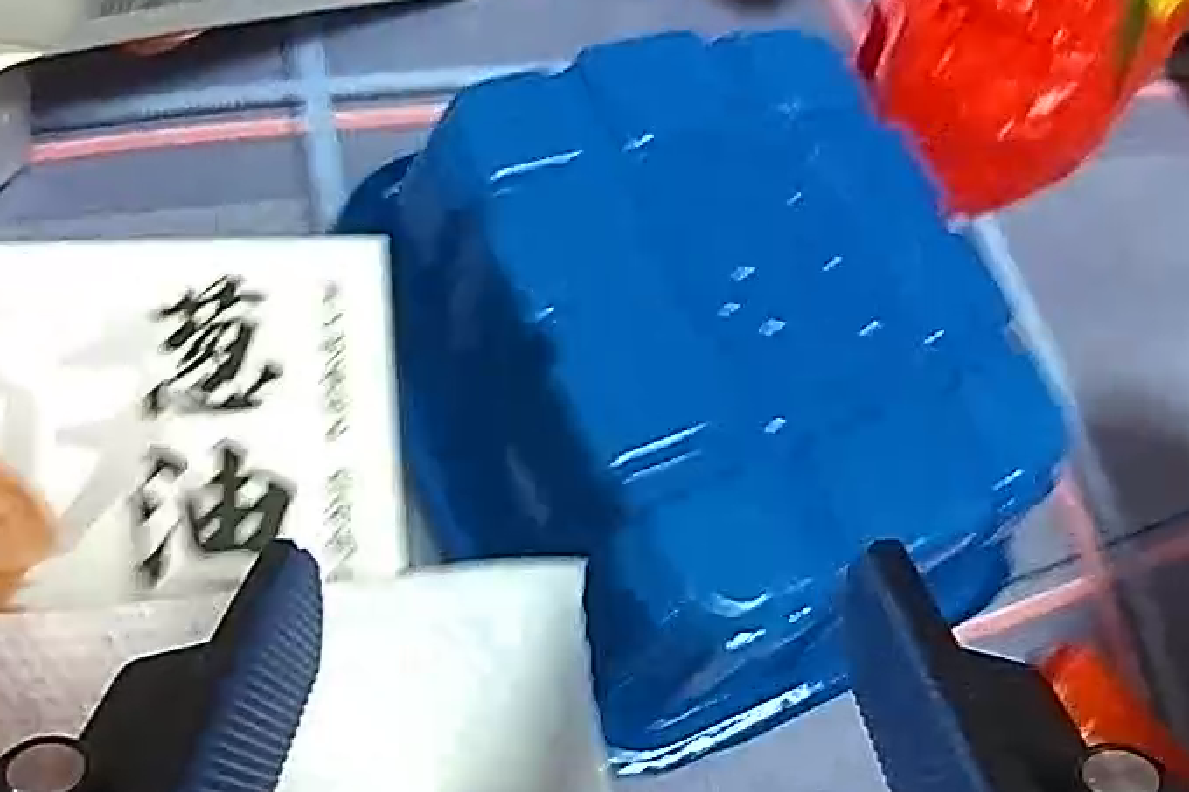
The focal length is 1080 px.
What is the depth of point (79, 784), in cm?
7.2
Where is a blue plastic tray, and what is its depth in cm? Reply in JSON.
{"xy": [707, 350], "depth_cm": 17.8}
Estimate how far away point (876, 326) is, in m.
0.19
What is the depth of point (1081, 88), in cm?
24.4
